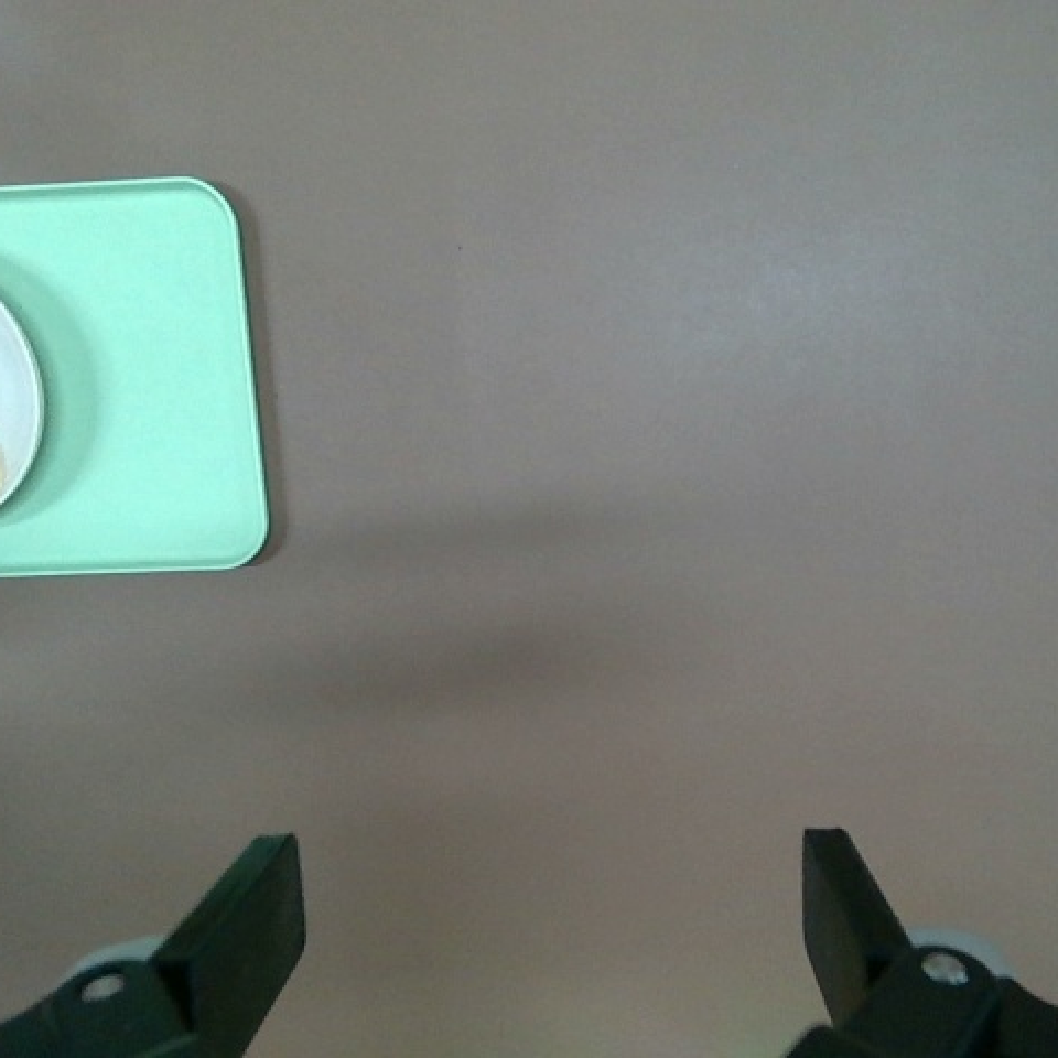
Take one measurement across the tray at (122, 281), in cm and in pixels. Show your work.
Real size ≈ 26.8 cm
Opposite edges: (70, 183), (84, 571)
Size in the image = √((84 − 70)² + (571 − 183)²) = 388 px
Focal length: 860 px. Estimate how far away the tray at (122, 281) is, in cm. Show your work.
Distance = focal length × real size / size in the image = 860 × 26.8 / 388 = 59.4 cm
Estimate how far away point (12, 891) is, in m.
0.66
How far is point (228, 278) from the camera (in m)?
0.58
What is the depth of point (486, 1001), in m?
0.66
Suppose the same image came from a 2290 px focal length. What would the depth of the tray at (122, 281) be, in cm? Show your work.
Distance = focal length × real size / size in the image = 2290 × 26.8 / 388 = 158.2 cm
